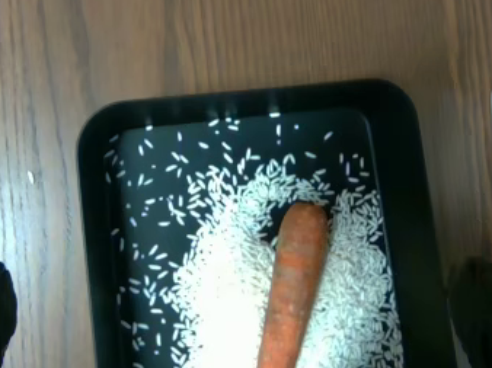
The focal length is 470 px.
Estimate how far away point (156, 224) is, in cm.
27.3
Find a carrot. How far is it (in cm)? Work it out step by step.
Pixel: (304, 226)
Endpoints: (271, 289), (315, 296)
Apparent span = sqrt((315 - 271)^2 + (296 - 289)^2) = 45 px
True span ≈ 2.5 cm
Depth = focal length * true span / apparent span = 470 * 2.5 / 45 = 26.1 cm
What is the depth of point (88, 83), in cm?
27.9
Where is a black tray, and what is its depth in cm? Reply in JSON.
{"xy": [366, 108], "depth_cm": 29.7}
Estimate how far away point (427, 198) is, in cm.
26.3
